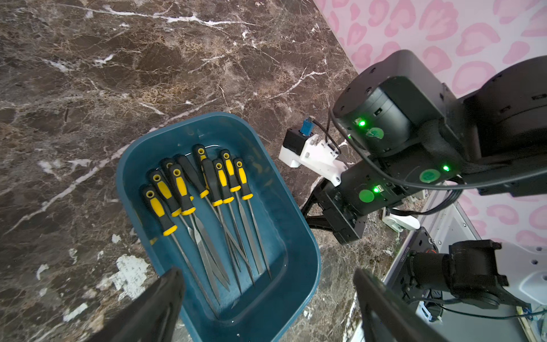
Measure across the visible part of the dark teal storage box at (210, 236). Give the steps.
True size ≈ 16.5 cm
Edges: (154, 267), (291, 194)
Size in the image = √((291 − 154)² + (267 − 194)²) = 155 px
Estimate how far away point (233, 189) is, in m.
0.28
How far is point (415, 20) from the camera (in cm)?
47.9
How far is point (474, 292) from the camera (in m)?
0.30
